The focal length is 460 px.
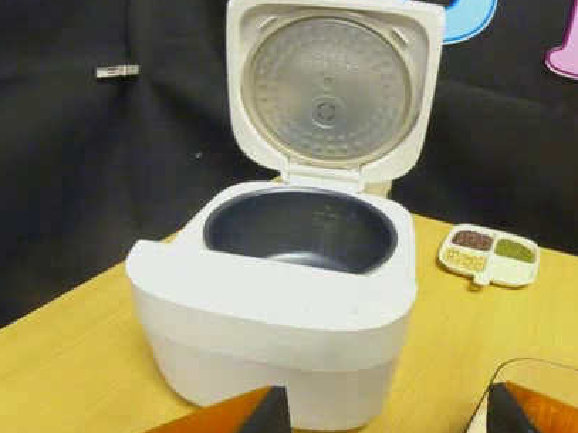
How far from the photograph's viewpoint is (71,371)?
44.3 cm

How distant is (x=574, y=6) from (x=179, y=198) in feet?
3.191

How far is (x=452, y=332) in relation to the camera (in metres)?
0.511

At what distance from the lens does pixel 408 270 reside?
16.17 inches

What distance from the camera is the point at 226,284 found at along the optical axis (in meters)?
0.326

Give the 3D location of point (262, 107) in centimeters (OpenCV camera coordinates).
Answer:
(-3.6, -14.7, 53.2)

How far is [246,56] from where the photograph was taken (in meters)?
0.492

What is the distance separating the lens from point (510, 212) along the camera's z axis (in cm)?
73.9

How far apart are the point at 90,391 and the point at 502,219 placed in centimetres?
71.6

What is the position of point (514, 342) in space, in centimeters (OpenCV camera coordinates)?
(26.8, 18.3, 48.7)

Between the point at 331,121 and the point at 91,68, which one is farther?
the point at 91,68

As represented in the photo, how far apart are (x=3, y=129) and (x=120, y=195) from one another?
1.232ft

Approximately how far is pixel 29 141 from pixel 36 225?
211 millimetres

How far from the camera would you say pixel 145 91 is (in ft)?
3.319

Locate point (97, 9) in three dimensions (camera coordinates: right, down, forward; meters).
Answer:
(-0.451, -0.495, 0.844)

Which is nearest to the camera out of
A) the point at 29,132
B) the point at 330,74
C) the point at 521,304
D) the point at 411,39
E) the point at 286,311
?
the point at 286,311

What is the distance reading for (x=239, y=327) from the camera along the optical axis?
0.309m

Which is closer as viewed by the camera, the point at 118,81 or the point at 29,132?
the point at 29,132

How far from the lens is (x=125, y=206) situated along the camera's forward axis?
1.121 metres

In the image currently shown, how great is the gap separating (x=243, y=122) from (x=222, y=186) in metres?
0.535

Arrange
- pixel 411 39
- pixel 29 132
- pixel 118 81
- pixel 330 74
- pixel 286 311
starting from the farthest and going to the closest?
pixel 118 81, pixel 29 132, pixel 330 74, pixel 411 39, pixel 286 311

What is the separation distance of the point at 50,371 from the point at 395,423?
1.230ft

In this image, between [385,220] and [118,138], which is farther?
[118,138]
